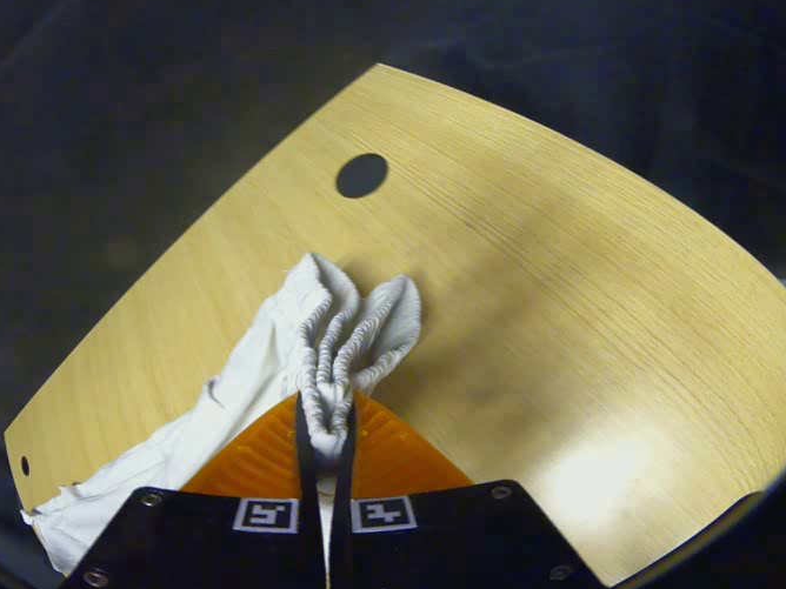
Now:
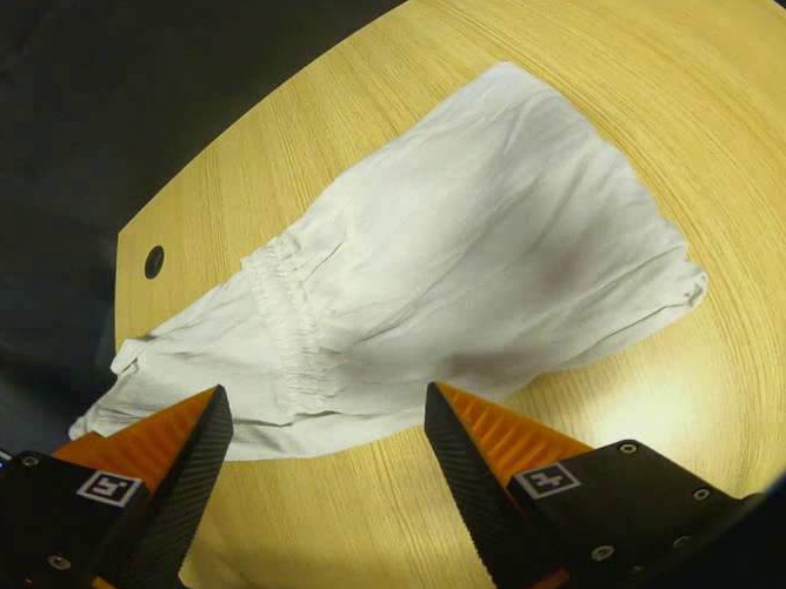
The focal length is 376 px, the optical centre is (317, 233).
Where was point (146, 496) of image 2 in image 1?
on the gripper
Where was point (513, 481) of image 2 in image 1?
on the gripper
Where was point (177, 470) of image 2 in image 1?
on the gripper
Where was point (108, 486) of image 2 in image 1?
on the gripper
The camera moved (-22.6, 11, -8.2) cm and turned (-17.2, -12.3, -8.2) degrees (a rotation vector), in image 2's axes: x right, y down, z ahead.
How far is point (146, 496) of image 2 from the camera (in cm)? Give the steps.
Same point in image 1: it moves with the camera, so can't triangulate
Depth by eye ~ 6.3 cm
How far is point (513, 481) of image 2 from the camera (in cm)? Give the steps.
Same point in image 1: it moves with the camera, so can't triangulate
Depth by eye ~ 6.5 cm
